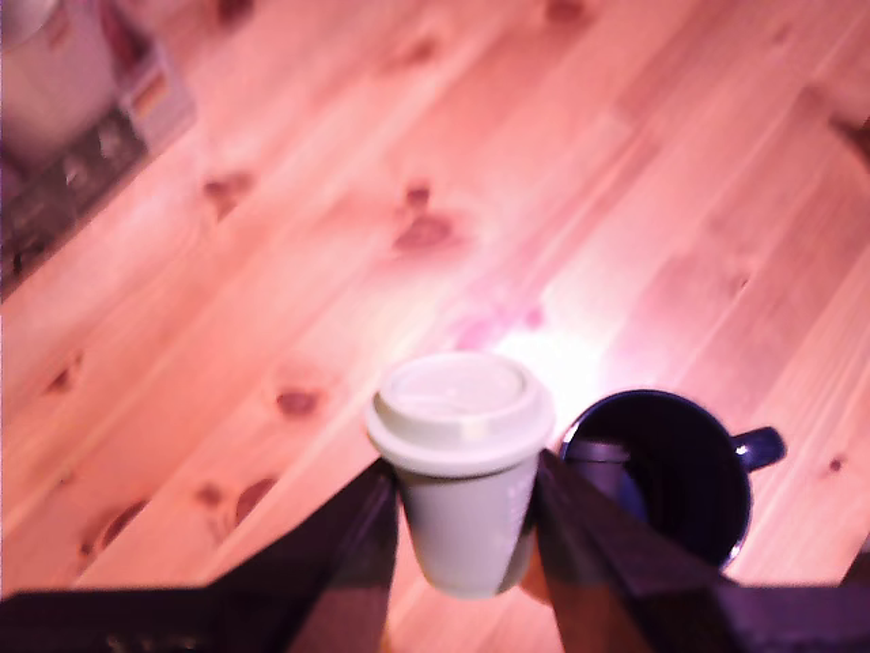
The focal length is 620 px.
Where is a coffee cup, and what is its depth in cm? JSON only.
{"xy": [460, 421], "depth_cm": 10.1}
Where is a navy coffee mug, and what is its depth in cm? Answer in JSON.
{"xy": [684, 483], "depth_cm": 30.4}
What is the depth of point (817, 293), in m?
0.38
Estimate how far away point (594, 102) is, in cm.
41.9
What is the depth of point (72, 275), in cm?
37.7
